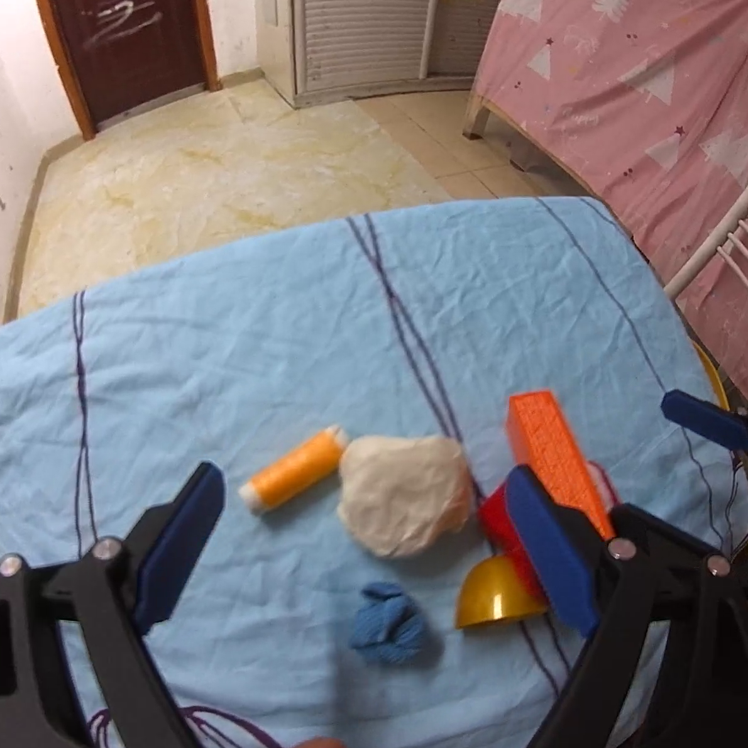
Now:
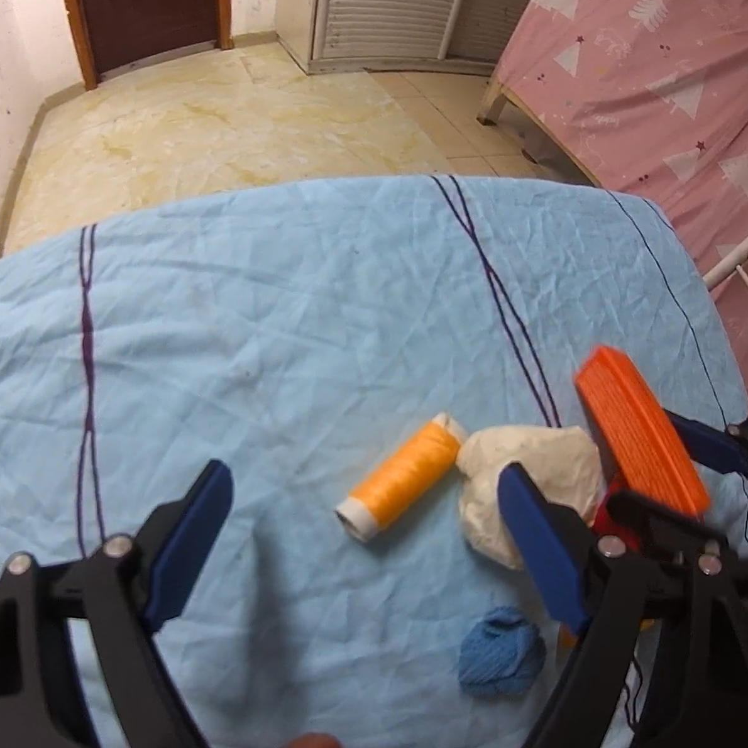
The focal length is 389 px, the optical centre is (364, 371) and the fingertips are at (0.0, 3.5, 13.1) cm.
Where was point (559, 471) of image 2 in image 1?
[409, 477]
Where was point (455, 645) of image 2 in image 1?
[352, 616]
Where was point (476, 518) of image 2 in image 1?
[343, 513]
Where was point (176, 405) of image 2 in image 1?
[143, 425]
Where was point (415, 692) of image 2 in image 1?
[323, 656]
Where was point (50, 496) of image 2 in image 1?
[57, 496]
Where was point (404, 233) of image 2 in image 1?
[315, 275]
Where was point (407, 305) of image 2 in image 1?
[314, 335]
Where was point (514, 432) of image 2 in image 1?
[371, 444]
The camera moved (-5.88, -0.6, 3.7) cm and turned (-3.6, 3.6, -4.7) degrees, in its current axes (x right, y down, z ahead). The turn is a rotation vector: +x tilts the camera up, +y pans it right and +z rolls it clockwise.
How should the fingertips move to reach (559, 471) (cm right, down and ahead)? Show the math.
In image 1: (409, 477)
Lens distortion: too large to triangulate
Depth: about 11.6 cm
Right of the camera: about 6.6 cm
Down from the camera: about 3.4 cm
From the fingertips = (right, down, depth) - fingertips = (6.6, 3.4, 11.6) - (0.0, 3.5, 13.1) = (6.6, -0.1, -1.5) cm
Is that point where the fingertips would close? no
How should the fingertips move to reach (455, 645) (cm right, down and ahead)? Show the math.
In image 1: (352, 616)
Lens distortion: too large to triangulate
Depth: about 12.2 cm
Right of the camera: about 3.6 cm
Down from the camera: about 10.8 cm
From the fingertips = (right, down, depth) - fingertips = (3.6, 10.8, 12.2) - (0.0, 3.5, 13.1) = (3.6, 7.3, -0.9) cm
Is that point where the fingertips would close? no
